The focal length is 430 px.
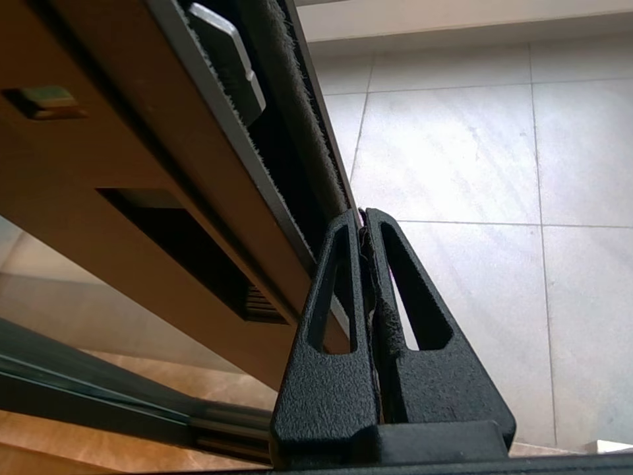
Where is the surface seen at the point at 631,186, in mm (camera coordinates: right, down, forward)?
(990, -161, 1308)

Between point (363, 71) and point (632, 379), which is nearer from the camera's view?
point (632, 379)

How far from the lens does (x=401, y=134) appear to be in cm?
164.6

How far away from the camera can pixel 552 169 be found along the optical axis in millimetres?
1408

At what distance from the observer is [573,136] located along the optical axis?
4.739 feet

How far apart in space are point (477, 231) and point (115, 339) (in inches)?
52.11

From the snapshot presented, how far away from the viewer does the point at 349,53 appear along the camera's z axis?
195.0 centimetres

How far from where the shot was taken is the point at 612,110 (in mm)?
1448

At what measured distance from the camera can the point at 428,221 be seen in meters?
1.442

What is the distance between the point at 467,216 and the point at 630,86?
76.3cm

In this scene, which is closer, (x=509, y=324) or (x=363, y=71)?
(x=509, y=324)

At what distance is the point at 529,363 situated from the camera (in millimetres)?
1154

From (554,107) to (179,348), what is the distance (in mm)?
1573

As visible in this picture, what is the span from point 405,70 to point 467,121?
396mm

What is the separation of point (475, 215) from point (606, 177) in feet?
1.397

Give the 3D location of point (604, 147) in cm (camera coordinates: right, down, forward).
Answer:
(96.2, -30.1, 139.4)

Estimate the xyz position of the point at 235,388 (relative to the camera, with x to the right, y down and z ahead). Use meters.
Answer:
(-0.247, 0.464, 1.306)

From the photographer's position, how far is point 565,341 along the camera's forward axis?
1156 millimetres

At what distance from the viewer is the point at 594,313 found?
1.167 m

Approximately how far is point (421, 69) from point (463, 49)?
7.59 inches
